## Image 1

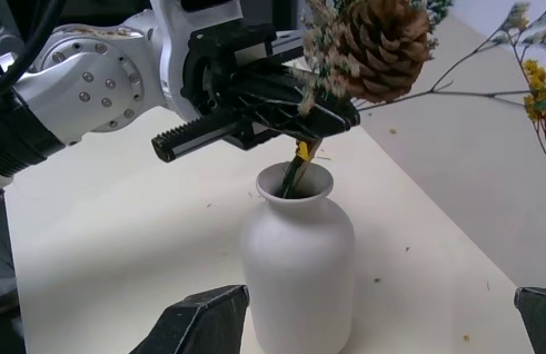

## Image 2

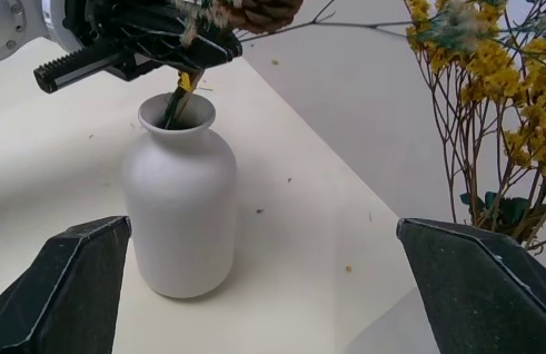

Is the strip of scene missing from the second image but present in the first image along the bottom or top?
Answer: Top
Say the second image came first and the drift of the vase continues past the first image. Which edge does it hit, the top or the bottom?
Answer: The bottom
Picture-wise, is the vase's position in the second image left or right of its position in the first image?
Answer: Left
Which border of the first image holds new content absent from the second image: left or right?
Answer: Left
